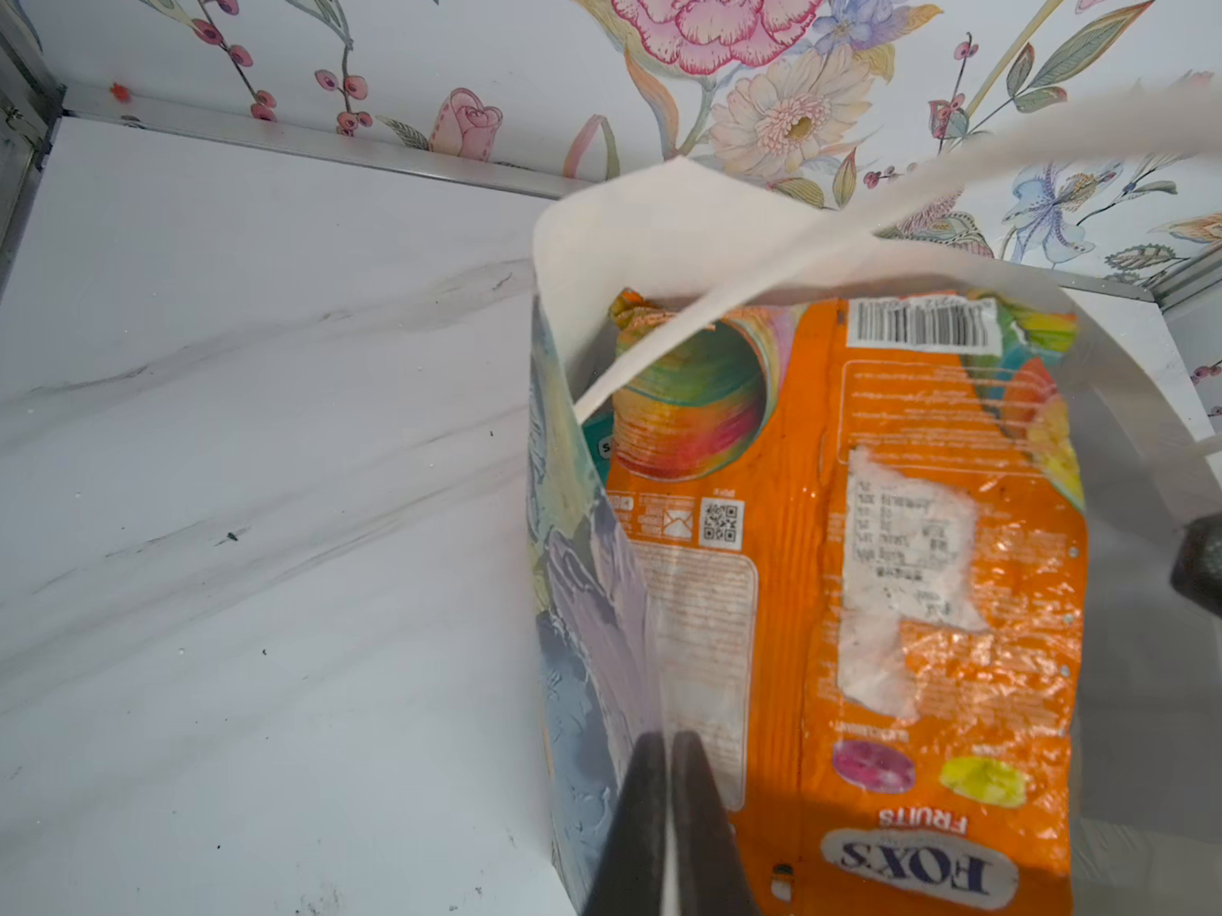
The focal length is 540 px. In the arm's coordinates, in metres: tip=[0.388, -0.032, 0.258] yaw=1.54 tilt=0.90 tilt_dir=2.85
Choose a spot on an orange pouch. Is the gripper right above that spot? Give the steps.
Orange pouch: at (848, 497)
Spot straight below the gripper: (533, 722)
Offset right in the picture: about 0.050 m
Offset up in the picture: about 0.055 m
Picture right, in the arm's axes = (cos(yaw), sin(yaw)) = (cos(1.54), sin(1.54)) = (0.031, 1.000)
Picture up, in the arm's axes = (-sin(yaw), cos(yaw)) = (-1.000, 0.031)
Move = offset right * picture right + offset up * picture up = 0.050 * (0.031, 1.000) + 0.055 * (-1.000, 0.031) = (-0.053, 0.052) m
Goal = tip + move = (0.388, -0.032) + (-0.053, 0.052) = (0.335, 0.020) m
Distance to move = sqrt((-0.053)^2 + 0.052^2) = 0.074 m
Lined up (within 0.02 m)? 0.074 >= 0.02, so no
